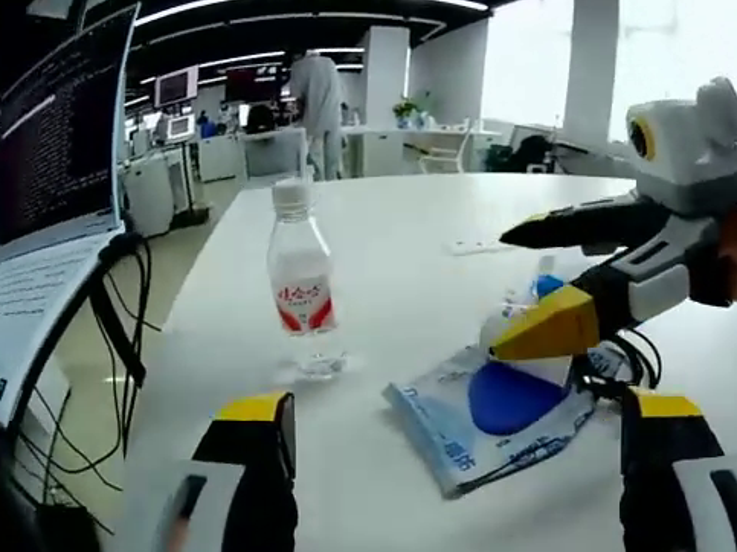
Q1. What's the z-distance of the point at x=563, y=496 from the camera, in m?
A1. About 0.160 m.

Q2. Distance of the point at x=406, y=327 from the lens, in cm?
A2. About 35.9 cm.

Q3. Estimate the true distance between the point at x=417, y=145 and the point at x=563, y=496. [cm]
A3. About 364.8 cm.

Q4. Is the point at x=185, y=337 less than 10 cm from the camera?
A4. No.

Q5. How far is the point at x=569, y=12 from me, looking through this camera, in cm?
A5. About 202.2 cm.

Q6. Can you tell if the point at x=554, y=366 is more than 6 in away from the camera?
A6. Yes.

